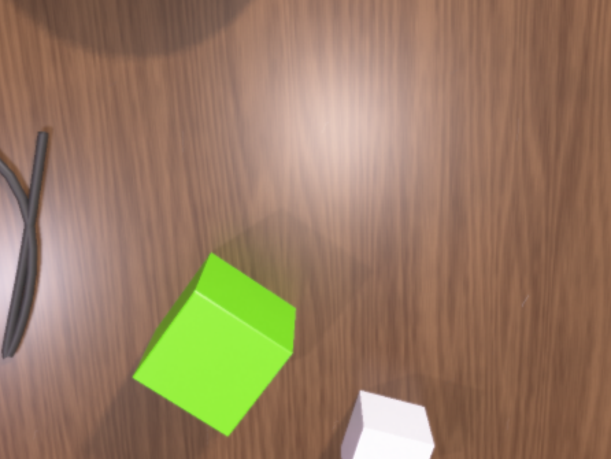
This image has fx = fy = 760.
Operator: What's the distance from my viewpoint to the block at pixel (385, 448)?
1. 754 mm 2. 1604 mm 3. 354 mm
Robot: 3
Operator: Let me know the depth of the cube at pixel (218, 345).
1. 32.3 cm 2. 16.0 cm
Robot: 1
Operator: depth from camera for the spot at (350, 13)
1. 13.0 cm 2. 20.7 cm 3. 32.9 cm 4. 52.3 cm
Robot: 3
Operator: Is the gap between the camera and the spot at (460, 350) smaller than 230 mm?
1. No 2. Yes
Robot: 1
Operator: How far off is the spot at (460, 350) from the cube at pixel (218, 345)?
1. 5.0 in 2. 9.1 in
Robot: 1
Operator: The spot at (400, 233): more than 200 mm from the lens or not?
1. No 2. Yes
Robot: 2
